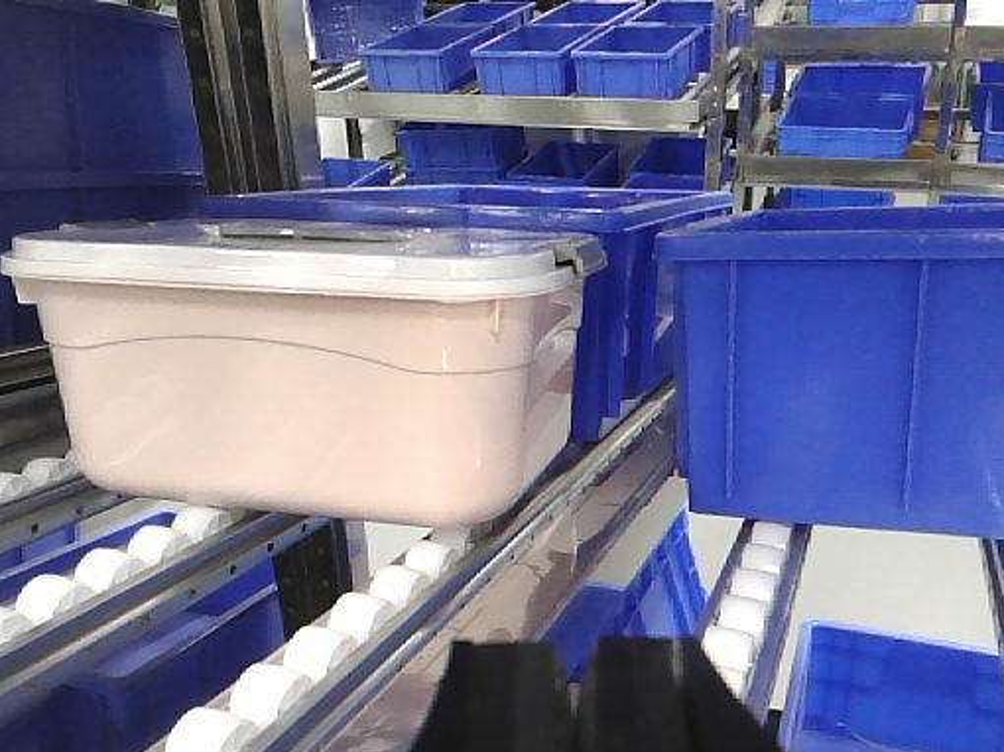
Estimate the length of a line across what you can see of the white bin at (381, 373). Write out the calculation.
True size ≈ 28.5 cm
Edge pixels: (55, 360), (571, 382)
Apparent size = √((571 - 55)² + (382 - 360)²) = 516 px
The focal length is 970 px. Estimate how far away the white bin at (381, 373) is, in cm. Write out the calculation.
Distance = focal length × true size / apparent size = 970 × 28.5 / 516 = 53.6 cm
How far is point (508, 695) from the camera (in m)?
0.101
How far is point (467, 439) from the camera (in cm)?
50.7
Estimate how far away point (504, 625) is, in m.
0.511
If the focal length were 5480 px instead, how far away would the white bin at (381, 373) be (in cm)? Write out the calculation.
Distance = focal length × true size / apparent size = 5480 × 28.5 / 516 = 302.7 cm
